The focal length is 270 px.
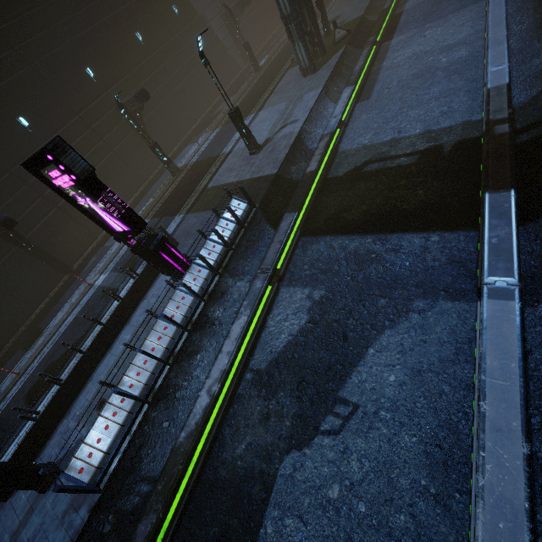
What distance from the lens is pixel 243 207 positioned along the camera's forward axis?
39.1ft

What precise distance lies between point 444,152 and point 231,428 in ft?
39.4

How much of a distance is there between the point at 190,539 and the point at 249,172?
14288mm

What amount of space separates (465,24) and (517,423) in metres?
20.7

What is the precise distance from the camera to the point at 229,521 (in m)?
6.46

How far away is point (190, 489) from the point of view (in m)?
7.14

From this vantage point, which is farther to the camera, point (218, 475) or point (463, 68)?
point (463, 68)

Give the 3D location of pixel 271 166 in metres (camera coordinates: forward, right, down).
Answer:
(13.75, 0.02, -5.31)

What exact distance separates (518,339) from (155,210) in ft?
60.5

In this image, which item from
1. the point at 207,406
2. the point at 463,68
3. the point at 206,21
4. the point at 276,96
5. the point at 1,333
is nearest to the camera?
the point at 207,406

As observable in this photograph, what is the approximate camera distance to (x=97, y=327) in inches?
492

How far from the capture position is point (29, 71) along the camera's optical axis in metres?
16.6

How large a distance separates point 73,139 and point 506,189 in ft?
78.5

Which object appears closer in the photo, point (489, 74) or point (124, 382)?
point (124, 382)

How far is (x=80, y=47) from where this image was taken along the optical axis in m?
18.8

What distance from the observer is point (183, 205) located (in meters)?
16.1

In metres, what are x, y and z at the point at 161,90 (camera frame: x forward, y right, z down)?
(23.64, -9.57, -15.77)

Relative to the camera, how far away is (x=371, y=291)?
8.24m

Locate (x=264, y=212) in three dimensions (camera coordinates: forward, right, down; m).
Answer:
(12.22, -0.29, -2.62)

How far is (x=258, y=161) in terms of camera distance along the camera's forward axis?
48.6 feet

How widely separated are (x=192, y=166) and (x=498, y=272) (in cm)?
1875

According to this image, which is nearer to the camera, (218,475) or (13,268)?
(218,475)

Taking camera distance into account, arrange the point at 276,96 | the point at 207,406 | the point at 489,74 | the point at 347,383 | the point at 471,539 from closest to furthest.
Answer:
the point at 471,539, the point at 347,383, the point at 207,406, the point at 489,74, the point at 276,96
